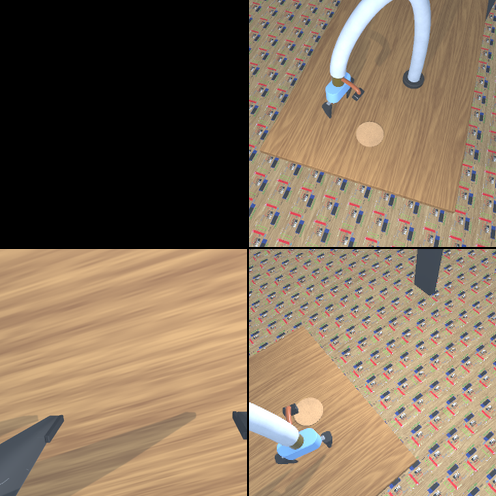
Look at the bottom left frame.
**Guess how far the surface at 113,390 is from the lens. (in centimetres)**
~19.0 cm

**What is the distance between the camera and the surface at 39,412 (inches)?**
~7.8 in

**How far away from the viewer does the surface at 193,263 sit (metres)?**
~0.157 m

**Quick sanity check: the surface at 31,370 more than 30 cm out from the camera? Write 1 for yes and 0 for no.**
0

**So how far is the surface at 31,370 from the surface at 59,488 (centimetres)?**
~9.7 cm

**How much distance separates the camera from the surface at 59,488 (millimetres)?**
~221 mm

